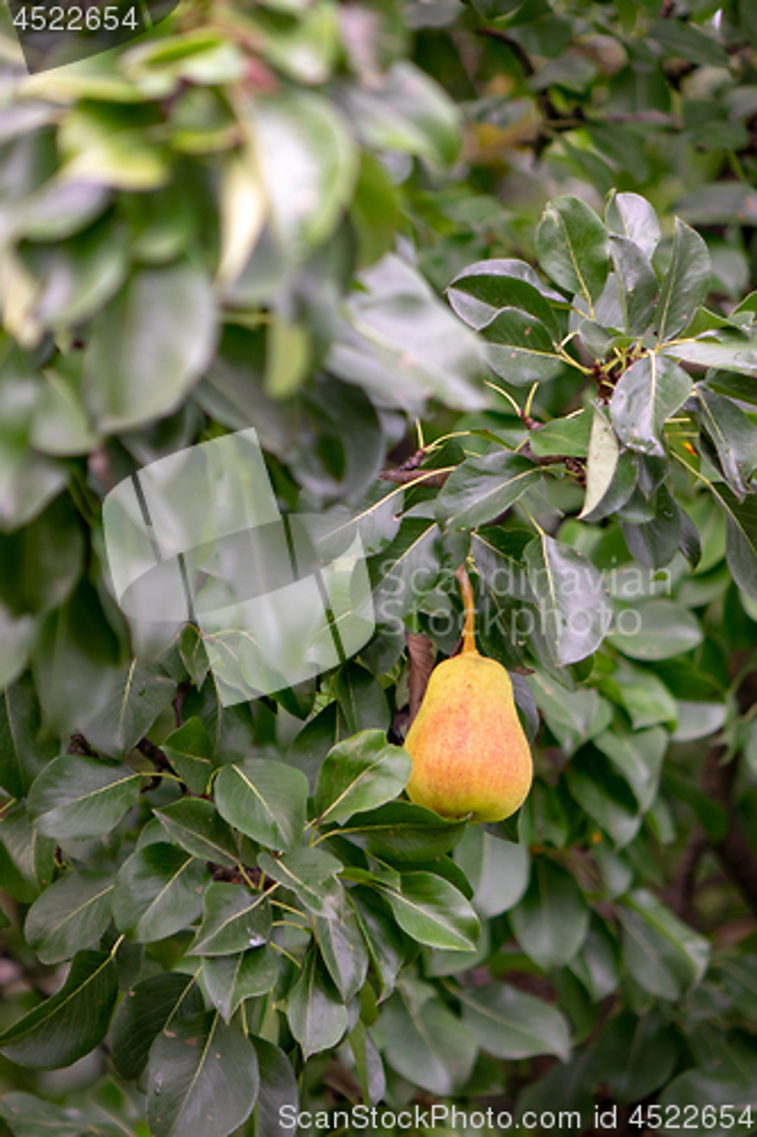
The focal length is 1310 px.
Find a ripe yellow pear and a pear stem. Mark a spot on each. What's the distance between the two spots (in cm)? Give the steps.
Ripe yellow pear: pixel (469, 737), depth ≈ 60.2 cm
Pear stem: pixel (469, 610), depth ≈ 64.8 cm
Offset in the image plane ≈ 5.7 cm
Depth offset = 64.8 - 60.2 = 4.6 cm
Distance = √(offset in the image plane² + depth offset²) = √(5.7² + 4.6²) = 7.3 cm
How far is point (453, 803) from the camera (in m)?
0.61
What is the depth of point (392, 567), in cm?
61.7
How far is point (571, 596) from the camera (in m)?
0.59
